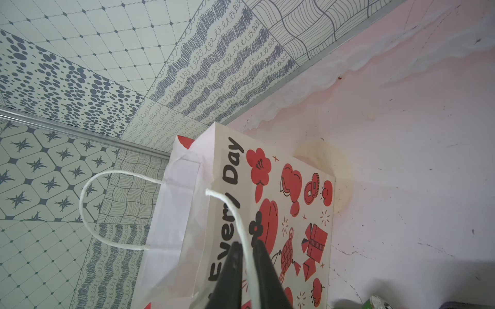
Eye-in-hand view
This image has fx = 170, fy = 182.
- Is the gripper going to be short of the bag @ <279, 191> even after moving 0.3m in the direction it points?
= No
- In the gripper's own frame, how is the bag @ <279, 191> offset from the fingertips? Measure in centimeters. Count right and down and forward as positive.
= [+4.1, +4.9, +10.8]
